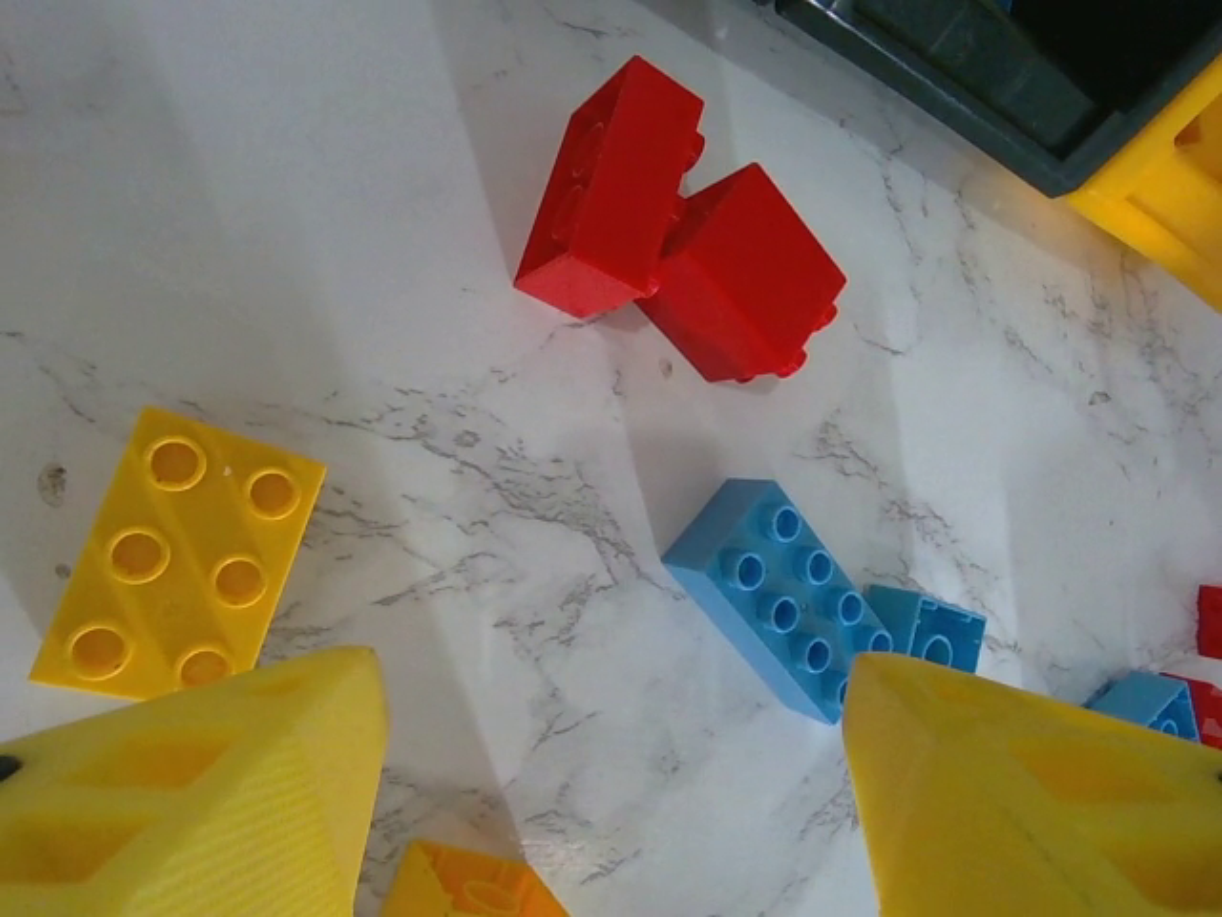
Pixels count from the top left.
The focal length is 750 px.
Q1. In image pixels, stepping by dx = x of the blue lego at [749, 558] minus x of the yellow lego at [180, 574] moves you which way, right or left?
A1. right

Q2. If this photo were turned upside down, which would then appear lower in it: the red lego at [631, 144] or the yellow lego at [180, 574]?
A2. the red lego

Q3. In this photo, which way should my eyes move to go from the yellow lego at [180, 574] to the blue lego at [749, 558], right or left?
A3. right

